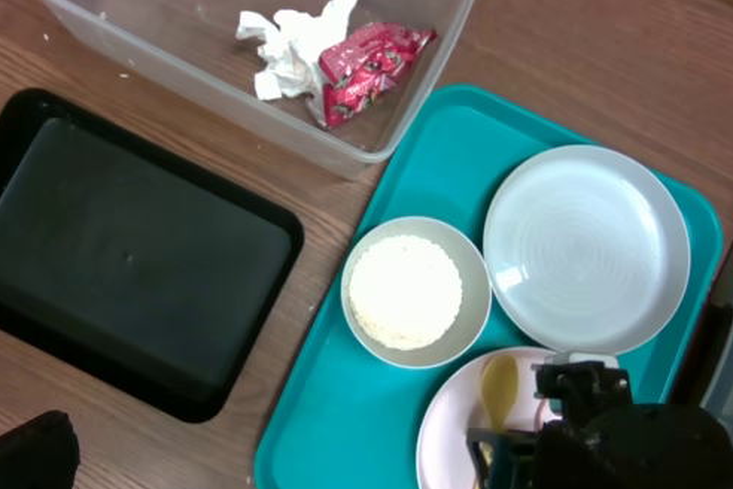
What sign is the black tray at (102, 249)'s horizontal offset from centre if rightward counts as positive, negative or positive?
negative

Which side should I shove the black tray at (102, 249) from, right or left, so it slides out of the frame across the closer side edge?
right

